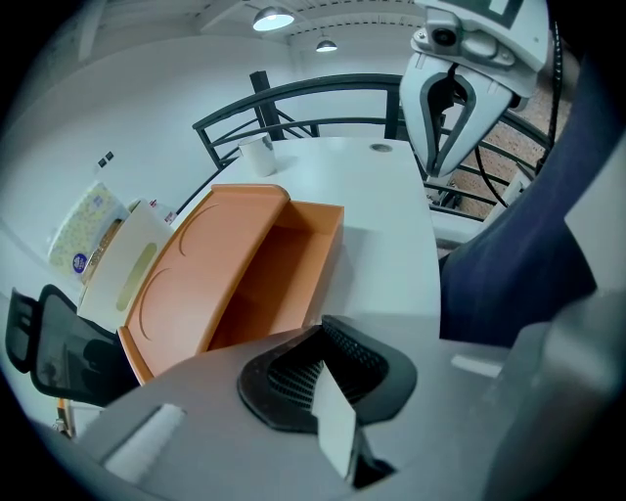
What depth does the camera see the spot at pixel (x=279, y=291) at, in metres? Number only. 0.153
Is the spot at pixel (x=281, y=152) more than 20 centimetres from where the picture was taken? Yes.
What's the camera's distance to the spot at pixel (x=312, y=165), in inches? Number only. 11.7
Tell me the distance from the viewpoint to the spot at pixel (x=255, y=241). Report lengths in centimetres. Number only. 11.7
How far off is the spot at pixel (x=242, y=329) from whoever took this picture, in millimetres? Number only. 137
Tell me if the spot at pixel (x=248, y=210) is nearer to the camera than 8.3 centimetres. No.
